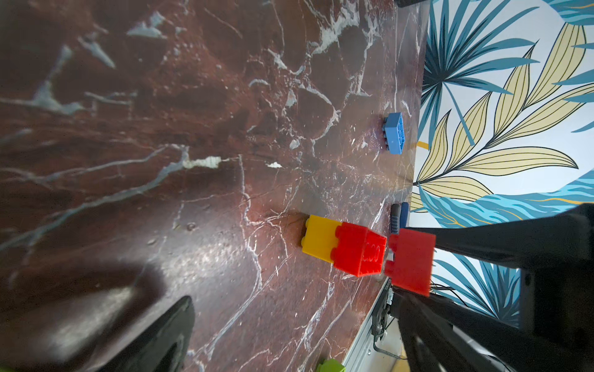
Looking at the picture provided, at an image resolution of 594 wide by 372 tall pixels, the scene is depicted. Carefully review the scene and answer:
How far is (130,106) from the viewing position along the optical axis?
0.084 meters

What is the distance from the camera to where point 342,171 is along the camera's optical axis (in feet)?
0.809

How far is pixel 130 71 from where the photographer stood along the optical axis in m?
0.082

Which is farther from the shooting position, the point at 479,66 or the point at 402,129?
the point at 479,66

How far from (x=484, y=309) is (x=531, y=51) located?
69.0 cm

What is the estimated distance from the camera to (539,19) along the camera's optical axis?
0.494 metres

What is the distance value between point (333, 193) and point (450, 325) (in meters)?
0.140

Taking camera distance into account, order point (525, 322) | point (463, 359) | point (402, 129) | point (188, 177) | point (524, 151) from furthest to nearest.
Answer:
point (524, 151) > point (402, 129) > point (525, 322) > point (188, 177) > point (463, 359)

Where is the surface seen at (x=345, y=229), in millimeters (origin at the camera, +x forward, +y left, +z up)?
(159, -37, -31)

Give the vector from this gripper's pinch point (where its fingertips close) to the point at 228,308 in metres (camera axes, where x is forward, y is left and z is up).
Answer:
(0.038, 0.044, -0.023)

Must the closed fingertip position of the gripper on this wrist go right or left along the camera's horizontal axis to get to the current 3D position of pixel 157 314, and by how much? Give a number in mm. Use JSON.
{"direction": "left", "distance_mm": 67}

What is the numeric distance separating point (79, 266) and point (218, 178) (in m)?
0.064

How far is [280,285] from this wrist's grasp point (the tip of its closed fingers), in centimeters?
8.5

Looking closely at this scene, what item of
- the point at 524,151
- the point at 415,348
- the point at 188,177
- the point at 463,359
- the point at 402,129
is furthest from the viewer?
the point at 524,151

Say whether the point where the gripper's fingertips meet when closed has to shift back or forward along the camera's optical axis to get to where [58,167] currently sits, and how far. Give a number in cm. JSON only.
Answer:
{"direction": "back", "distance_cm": 2.5}

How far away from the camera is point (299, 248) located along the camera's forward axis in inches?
7.55

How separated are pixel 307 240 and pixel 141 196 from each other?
130 millimetres

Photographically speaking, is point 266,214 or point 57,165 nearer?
point 57,165

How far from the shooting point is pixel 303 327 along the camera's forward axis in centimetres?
21.1

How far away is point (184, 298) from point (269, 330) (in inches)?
4.20

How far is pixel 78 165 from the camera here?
74mm

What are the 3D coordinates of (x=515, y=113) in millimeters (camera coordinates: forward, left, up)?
(542, -571, 176)

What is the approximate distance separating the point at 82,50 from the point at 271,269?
0.150 metres

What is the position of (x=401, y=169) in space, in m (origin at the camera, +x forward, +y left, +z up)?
(0.507, -0.253, 0.038)

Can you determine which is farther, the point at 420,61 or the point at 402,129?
the point at 420,61

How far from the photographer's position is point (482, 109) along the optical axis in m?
0.580

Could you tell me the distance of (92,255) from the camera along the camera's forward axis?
3.13 inches
